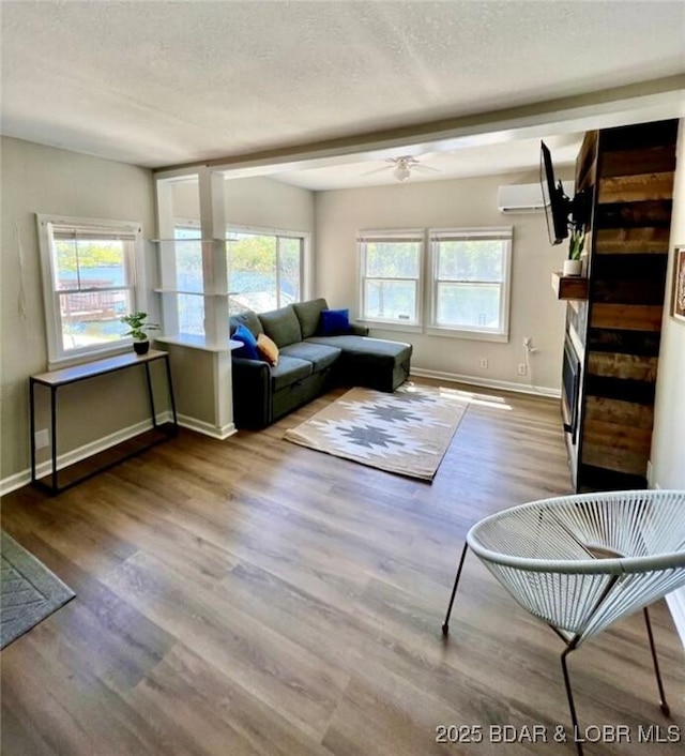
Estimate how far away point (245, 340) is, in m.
4.074
